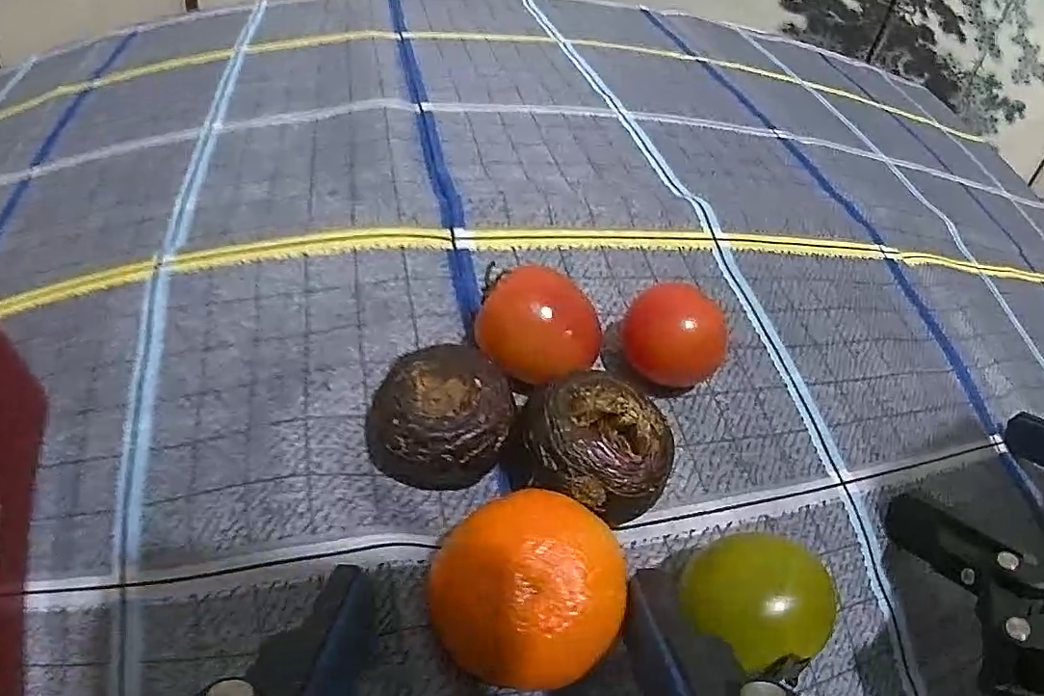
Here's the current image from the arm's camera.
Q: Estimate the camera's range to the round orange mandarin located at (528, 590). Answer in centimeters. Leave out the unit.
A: 10.1
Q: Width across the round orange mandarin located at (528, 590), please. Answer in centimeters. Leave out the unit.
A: 3.8
